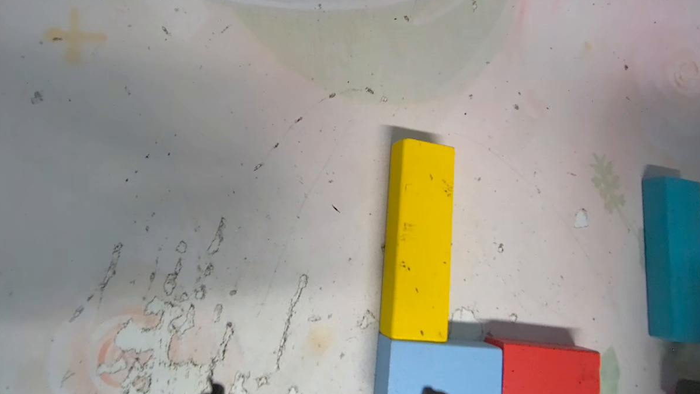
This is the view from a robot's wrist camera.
the light blue block seen at (439,371) separation from fingertips (mm): 111
